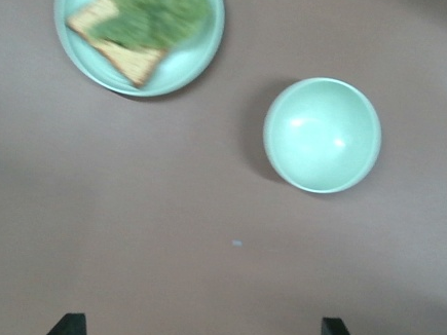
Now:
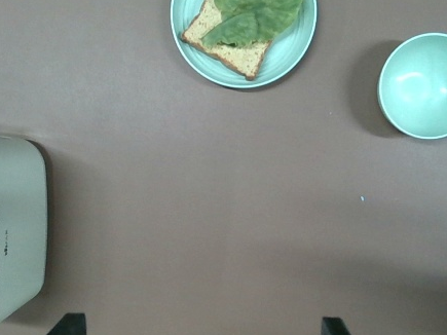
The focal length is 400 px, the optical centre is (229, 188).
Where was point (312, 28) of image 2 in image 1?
[215, 47]
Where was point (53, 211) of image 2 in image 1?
out of view
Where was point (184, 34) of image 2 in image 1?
[69, 19]
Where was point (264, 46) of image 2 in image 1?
[157, 54]
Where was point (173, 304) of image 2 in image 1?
[1, 320]
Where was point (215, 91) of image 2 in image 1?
[96, 91]
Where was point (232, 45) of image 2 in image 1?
[119, 44]
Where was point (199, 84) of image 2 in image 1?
[81, 80]
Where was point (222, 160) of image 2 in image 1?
[89, 168]
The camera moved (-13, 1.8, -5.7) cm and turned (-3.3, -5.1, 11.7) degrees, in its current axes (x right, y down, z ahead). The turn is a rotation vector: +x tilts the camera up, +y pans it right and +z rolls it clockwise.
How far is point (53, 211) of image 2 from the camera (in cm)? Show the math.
Match in image 1: out of view, so can't triangulate
Estimated depth ≈ 60.5 cm
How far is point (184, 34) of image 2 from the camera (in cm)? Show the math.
Match in image 1: (69, 19)
Lens distortion: small
Corrected for the turn = (69, 19) rotated by (3.3, 5.1, -11.7) degrees = (73, 30)
Shift in x = 73 − 184 = -111 px
Pixels from centre = 73 − 229 = -156 px
Depth = (focal length × move right − pixels from centre × move ahead) / shift = (400 × (-13) − (-156) × (-5.7)) / (-111) = (-5200 − 889.2) / (-111) = -6089.2 / (-111) = 54.9 cm
